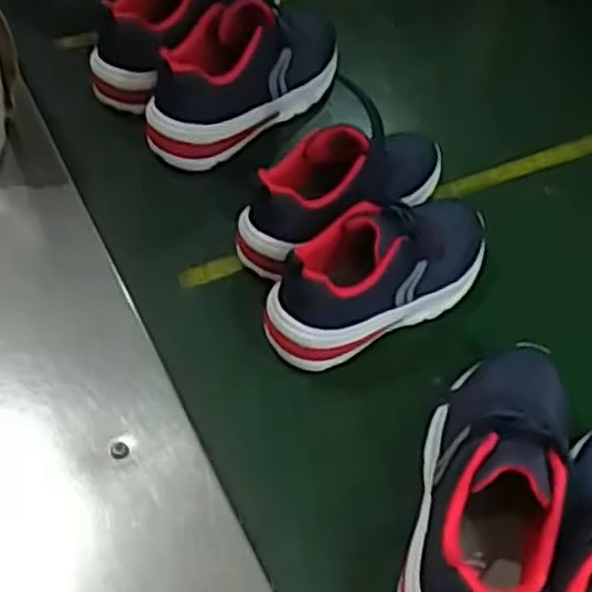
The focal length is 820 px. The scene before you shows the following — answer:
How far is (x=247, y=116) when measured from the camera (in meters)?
0.74

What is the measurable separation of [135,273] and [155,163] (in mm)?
106

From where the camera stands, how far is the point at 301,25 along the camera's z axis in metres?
0.88

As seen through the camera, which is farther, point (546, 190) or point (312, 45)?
point (312, 45)

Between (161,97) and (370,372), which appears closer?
(370,372)

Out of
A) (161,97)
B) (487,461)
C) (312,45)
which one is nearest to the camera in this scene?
(487,461)

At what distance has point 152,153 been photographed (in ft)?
2.42

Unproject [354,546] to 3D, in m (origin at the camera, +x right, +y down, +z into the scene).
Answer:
(0.041, 0.176, 0.569)

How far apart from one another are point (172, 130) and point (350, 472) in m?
0.33

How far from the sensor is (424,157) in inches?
27.44

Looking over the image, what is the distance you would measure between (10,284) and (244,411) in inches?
10.62

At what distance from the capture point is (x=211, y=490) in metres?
0.54

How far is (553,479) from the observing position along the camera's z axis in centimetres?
46.6

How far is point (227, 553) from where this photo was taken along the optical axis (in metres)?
0.53

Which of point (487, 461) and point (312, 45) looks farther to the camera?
point (312, 45)

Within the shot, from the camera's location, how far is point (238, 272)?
66.4 centimetres

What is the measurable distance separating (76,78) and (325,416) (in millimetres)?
396

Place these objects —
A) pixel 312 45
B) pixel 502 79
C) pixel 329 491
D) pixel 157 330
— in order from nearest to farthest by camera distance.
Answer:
pixel 329 491 < pixel 157 330 < pixel 312 45 < pixel 502 79

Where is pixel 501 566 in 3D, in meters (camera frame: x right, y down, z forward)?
(0.125, 0.165, 0.491)

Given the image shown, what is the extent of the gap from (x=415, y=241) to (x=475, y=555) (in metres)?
0.23

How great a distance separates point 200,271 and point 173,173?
0.12m

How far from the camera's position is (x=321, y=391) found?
0.62 meters

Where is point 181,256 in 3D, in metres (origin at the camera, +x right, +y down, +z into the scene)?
(-0.097, -0.034, 0.698)
